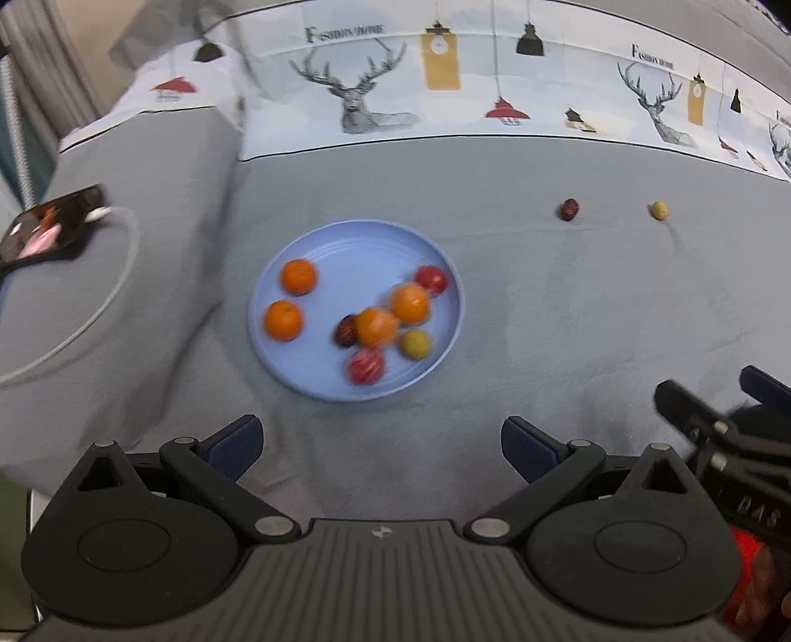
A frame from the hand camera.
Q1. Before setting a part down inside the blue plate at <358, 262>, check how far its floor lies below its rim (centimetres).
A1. 2.0

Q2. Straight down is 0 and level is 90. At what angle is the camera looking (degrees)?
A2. 30

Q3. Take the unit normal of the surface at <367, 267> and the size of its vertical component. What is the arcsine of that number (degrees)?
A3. 86

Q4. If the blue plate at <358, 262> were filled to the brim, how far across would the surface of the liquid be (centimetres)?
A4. 18.7

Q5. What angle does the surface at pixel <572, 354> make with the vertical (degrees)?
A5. 90

